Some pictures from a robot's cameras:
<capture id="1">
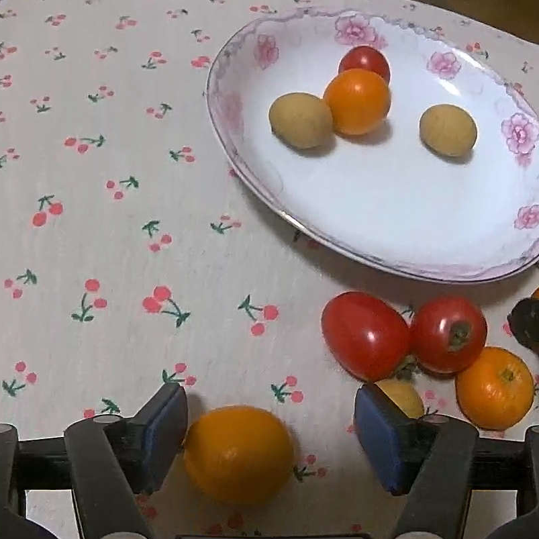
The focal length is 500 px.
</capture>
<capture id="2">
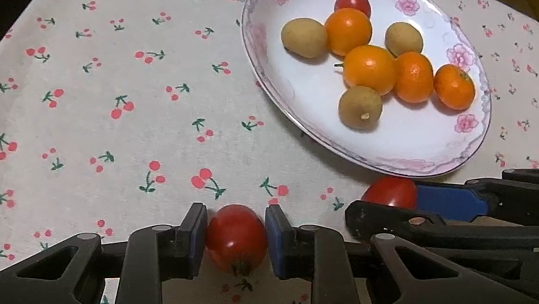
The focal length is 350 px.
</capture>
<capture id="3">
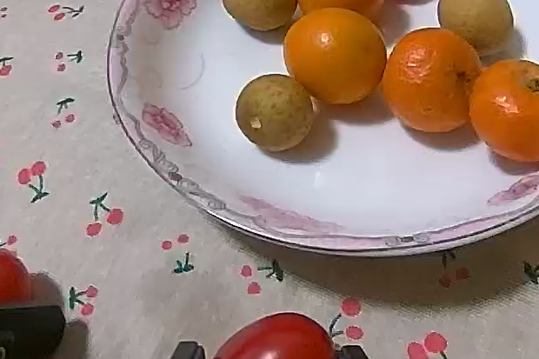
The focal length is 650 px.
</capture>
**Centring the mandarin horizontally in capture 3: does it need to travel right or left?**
left

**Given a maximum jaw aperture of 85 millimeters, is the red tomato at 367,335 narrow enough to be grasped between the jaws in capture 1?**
yep

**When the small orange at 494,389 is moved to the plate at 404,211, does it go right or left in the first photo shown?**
left

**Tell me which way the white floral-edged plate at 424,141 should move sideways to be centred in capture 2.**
left

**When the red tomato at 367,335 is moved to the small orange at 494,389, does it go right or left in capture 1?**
right

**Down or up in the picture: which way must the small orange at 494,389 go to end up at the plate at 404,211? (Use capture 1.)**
up

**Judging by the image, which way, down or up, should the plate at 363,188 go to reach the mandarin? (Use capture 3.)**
up

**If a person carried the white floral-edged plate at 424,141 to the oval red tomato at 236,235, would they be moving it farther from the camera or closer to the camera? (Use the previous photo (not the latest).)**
closer

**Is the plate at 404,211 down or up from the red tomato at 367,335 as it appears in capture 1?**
up

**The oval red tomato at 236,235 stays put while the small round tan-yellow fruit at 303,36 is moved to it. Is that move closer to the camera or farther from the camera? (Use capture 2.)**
closer

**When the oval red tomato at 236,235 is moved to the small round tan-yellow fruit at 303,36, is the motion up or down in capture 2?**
up

